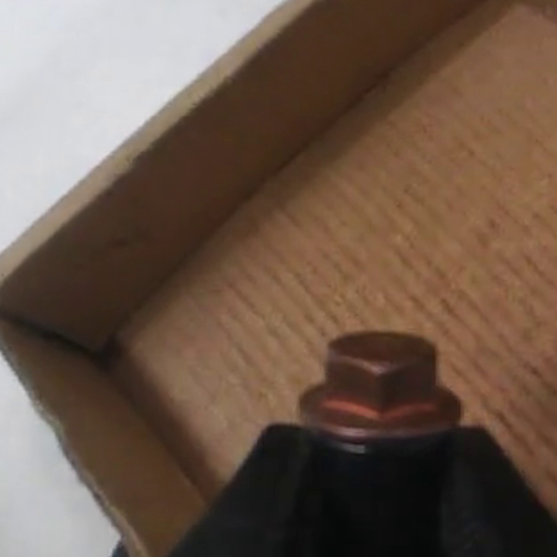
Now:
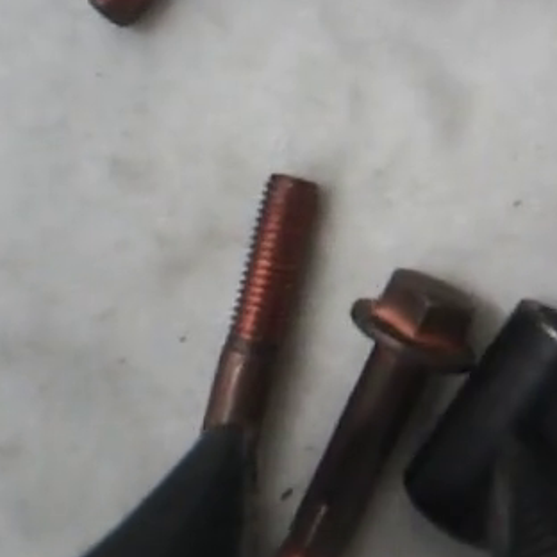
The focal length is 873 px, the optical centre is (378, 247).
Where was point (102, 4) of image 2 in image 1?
out of view
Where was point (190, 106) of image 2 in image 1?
out of view
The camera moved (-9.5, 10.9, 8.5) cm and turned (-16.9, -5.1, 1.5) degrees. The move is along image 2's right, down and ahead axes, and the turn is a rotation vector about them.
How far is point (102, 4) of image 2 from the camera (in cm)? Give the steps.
Same point in image 1: out of view, so can't triangulate
Depth: about 15.1 cm
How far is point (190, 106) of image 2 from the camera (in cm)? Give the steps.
Same point in image 1: out of view, so can't triangulate
Depth: about 15.4 cm
